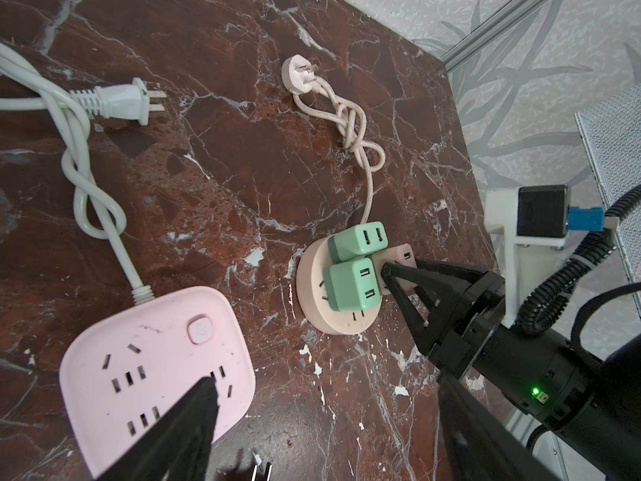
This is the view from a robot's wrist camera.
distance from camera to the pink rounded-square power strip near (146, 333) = 176 millimeters.
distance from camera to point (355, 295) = 234 millimeters.
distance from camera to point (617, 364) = 141 millimeters.
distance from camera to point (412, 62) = 542 millimeters.
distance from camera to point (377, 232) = 263 millimeters.
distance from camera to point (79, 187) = 177 millimeters.
